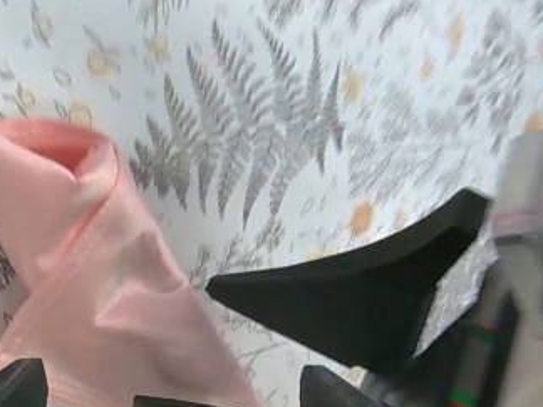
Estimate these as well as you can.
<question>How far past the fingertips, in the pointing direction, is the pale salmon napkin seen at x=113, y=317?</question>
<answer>8 centimeters</answer>
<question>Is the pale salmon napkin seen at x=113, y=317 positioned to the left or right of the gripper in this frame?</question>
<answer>left</answer>
